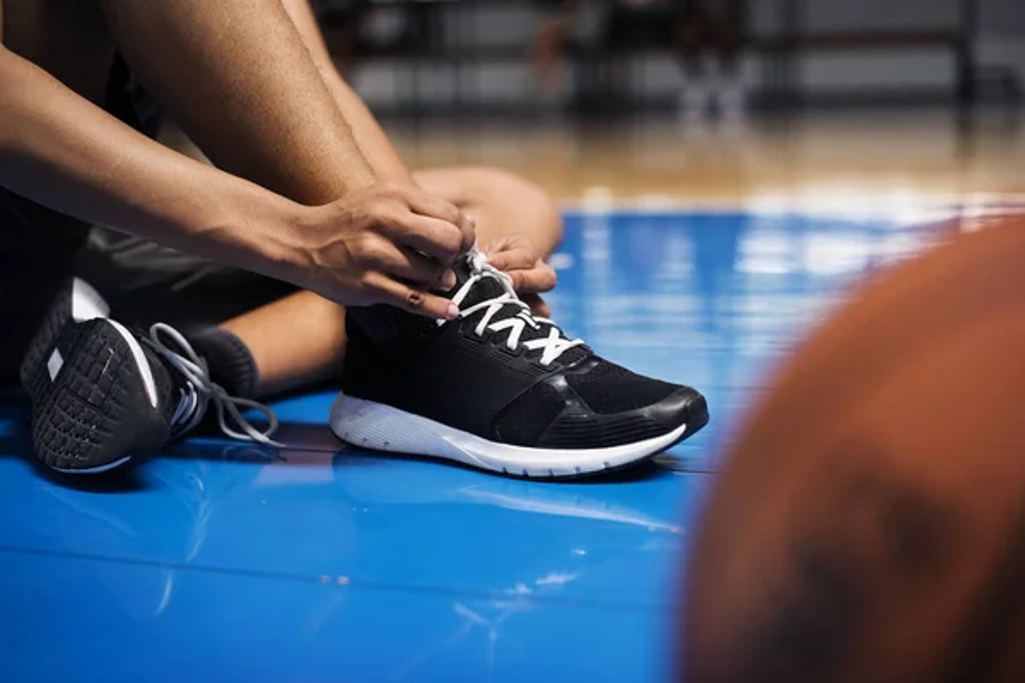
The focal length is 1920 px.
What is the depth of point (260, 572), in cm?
126.0
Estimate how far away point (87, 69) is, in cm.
154.4
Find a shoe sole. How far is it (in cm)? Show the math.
Pixel: (479, 449)
Edges: (332, 426), (694, 432)
Size in pixels = √((694 − 332)² + (432 − 426)²) = 362 px
Actual size ≈ 27.7 cm
Depth = focal length × actual size / size in pixels = 1920 × 27.7 / 362 = 146.9 cm
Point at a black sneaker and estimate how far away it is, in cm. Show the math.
Pixel: (506, 393)
Edges: (345, 369), (708, 420)
Size in pixels = √((708 − 345)² + (420 − 369)²) = 367 px
Actual size ≈ 27.3 cm
Depth = focal length × actual size / size in pixels = 1920 × 27.3 / 367 = 142.8 cm
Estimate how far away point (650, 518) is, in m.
1.345
